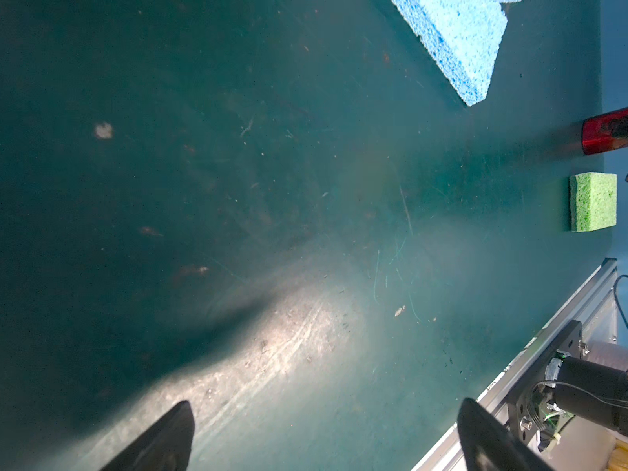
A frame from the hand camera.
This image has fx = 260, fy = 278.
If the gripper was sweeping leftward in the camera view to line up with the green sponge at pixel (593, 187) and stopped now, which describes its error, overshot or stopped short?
overshot

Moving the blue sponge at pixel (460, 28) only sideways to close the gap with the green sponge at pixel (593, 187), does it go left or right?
right

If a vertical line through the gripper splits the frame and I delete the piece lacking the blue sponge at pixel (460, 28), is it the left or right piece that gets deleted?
left

